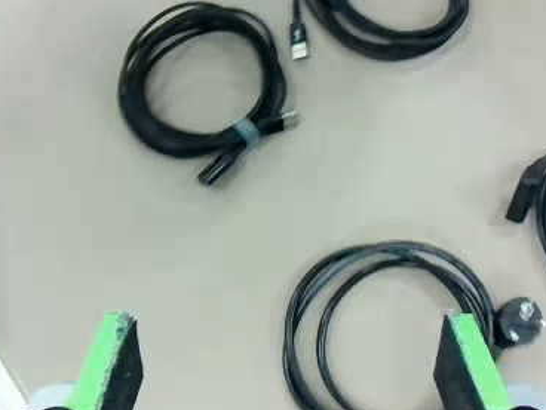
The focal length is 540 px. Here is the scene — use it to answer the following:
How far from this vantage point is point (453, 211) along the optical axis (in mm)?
410

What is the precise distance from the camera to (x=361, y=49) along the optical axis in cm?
43.7

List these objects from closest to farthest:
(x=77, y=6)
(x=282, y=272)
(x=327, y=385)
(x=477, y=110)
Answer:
1. (x=327, y=385)
2. (x=282, y=272)
3. (x=477, y=110)
4. (x=77, y=6)

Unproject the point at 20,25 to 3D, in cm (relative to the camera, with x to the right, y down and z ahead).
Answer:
(-24.4, -17.1, 45.5)

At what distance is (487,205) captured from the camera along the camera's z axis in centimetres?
41.0

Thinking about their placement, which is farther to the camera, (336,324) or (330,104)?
(330,104)

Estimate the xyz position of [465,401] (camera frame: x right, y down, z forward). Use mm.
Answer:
(43, 44, 110)

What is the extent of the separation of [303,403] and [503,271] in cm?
18.7

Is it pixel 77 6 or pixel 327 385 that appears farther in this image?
pixel 77 6

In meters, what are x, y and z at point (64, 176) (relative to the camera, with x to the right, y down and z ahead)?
(-0.173, -0.023, 0.422)

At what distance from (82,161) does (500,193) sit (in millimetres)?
346

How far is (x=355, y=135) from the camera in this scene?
16.74 inches

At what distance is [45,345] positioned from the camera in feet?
1.283

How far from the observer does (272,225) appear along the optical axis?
0.410 meters

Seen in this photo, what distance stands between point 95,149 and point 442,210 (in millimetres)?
287

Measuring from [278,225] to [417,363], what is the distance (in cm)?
15.1

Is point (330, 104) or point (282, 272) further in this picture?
point (330, 104)

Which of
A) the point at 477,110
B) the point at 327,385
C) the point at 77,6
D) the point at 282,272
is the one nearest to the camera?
the point at 327,385

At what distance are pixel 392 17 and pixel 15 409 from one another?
560 mm

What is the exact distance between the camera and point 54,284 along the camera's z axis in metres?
0.402

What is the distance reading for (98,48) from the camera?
44.7cm

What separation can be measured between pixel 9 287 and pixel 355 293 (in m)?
0.279

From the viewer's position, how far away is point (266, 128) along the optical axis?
0.413m
